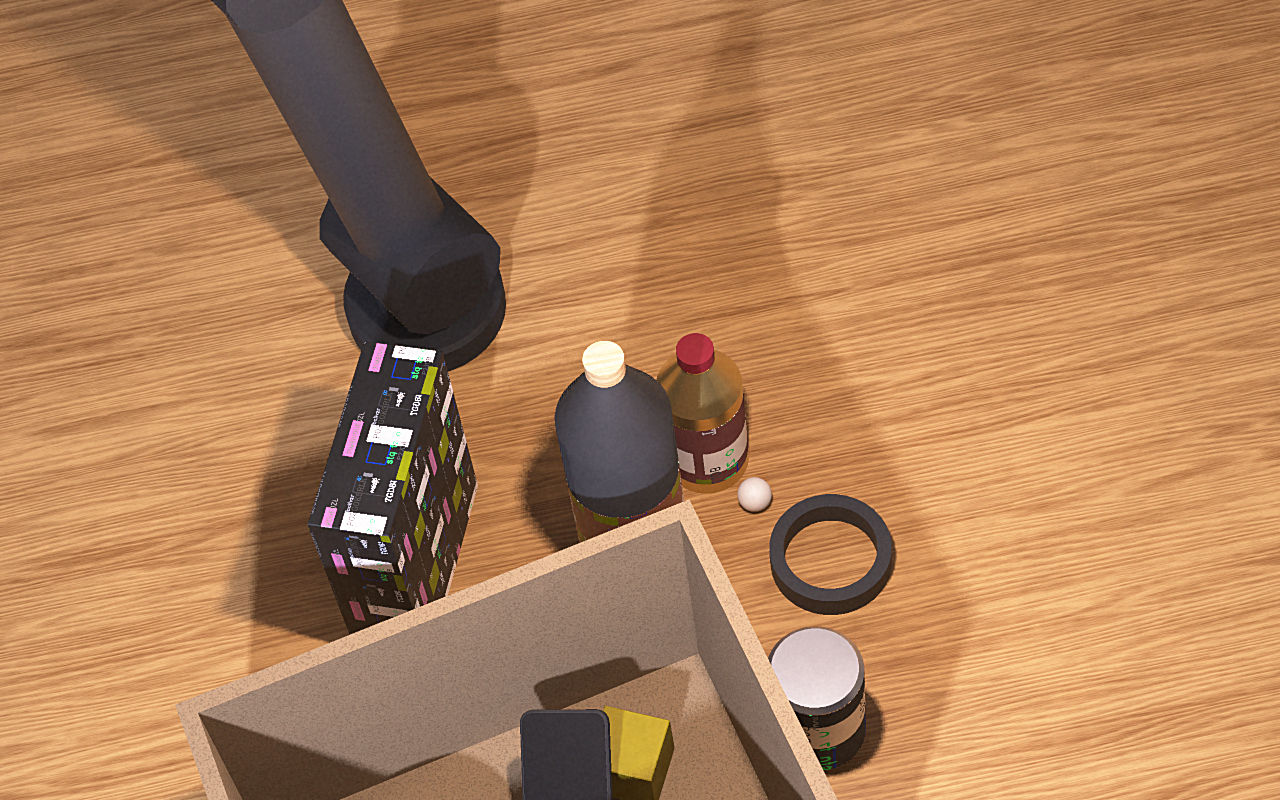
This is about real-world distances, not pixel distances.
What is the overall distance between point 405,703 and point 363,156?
42.2 cm

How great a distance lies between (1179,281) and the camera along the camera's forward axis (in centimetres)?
228.9

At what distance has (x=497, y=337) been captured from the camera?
2.316 meters

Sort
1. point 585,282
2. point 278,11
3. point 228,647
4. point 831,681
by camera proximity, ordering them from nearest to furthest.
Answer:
point 278,11, point 831,681, point 228,647, point 585,282

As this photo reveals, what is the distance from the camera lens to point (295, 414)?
2.291 meters

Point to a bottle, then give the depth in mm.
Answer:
[616,443], 1956 mm

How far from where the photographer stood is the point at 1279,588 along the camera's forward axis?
6.973 ft

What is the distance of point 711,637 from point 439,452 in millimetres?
263

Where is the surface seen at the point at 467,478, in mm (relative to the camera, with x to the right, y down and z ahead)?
(-142, 65, 2197)

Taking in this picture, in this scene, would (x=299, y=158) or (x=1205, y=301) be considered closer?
(x=1205, y=301)

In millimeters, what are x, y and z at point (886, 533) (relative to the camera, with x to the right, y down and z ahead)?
(199, 108, 2154)

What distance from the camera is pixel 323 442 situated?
2.273 m

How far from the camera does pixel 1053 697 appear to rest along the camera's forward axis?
6.861 feet

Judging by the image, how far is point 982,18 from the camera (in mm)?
2460

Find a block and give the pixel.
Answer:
(638,754)

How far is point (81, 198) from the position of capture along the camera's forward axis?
2435mm

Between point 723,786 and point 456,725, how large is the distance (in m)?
0.213

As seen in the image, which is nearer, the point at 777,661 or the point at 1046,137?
the point at 777,661

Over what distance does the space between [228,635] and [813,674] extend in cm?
50.2
